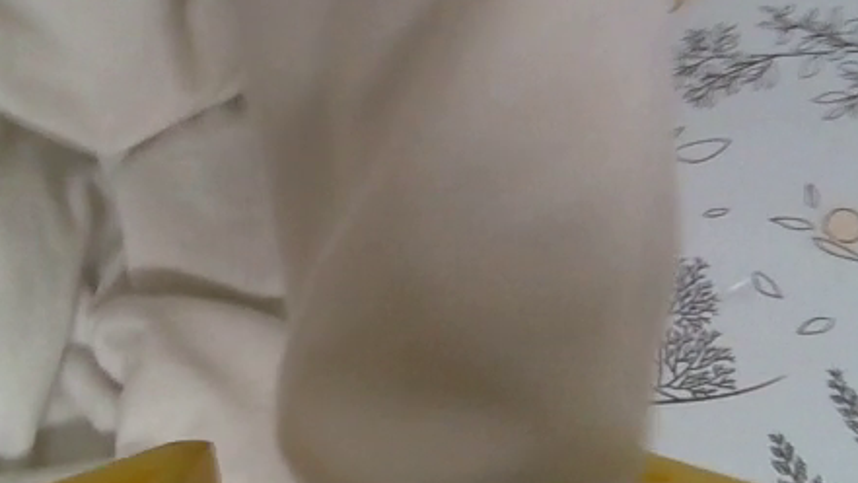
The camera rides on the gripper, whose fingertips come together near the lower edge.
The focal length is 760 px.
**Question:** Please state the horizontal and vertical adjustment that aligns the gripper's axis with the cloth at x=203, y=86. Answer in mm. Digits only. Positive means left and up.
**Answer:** (37, 23)

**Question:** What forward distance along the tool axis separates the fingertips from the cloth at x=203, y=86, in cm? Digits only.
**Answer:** 8.2

